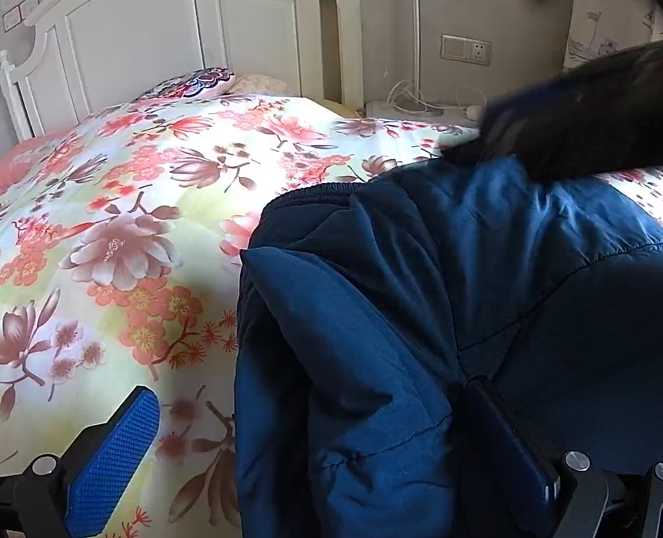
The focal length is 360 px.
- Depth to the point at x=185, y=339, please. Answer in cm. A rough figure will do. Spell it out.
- twenty centimetres
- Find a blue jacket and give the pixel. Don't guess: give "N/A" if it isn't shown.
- x=483, y=340
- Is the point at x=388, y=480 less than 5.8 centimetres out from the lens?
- nope
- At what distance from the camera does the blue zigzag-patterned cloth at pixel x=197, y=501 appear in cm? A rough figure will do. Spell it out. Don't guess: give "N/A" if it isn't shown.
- N/A
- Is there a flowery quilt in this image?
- yep
